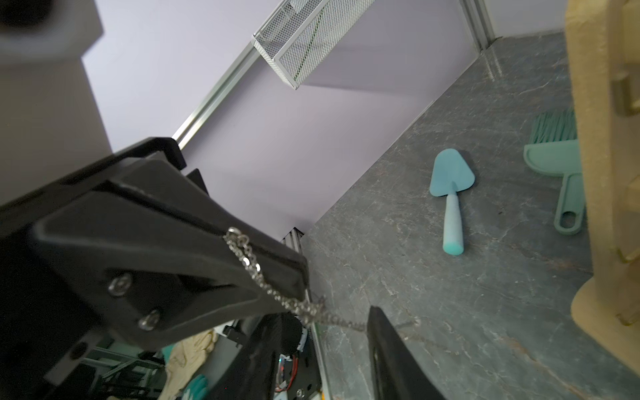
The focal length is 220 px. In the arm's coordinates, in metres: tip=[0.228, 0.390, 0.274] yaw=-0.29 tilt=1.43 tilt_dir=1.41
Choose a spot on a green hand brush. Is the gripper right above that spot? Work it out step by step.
Green hand brush: at (554, 166)
Where the gripper would land: (323, 322)
Gap right in the image ≈ 0.195 m
Gap up in the image ≈ 0.219 m
Image right, in the arm's axes = (cos(yaw), sin(yaw)) = (cos(-0.29), sin(-0.29)) = (0.958, -0.286)
Image up, in the arm's axes = (-sin(yaw), cos(yaw)) = (0.286, 0.958)
Move = gap right · image right + gap up · image up = 0.195 · (0.958, -0.286) + 0.219 · (0.286, 0.958) = (0.249, 0.154) m
Target = tip + move = (0.228, 0.390) + (0.249, 0.154) = (0.477, 0.544) m
Distance to move = √(0.249² + 0.154²) = 0.293 m
Lined up (within 0.02 m)? 0.293 ≥ 0.02, so no
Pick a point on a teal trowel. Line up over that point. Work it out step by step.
Teal trowel: at (450, 180)
Where the gripper would land: (323, 322)
Gap right in the image ≈ 0.084 m
Gap up in the image ≈ 0.288 m
Image right, in the arm's axes = (cos(yaw), sin(yaw)) = (cos(-0.29), sin(-0.29)) = (0.958, -0.286)
Image up, in the arm's axes = (-sin(yaw), cos(yaw)) = (0.286, 0.958)
Move = gap right · image right + gap up · image up = 0.084 · (0.958, -0.286) + 0.288 · (0.286, 0.958) = (0.163, 0.252) m
Target = tip + move = (0.228, 0.390) + (0.163, 0.252) = (0.391, 0.642) m
Distance to move = √(0.163² + 0.252²) = 0.300 m
Lined up to begin with (within 0.02 m)? 0.300 ≥ 0.02, so no
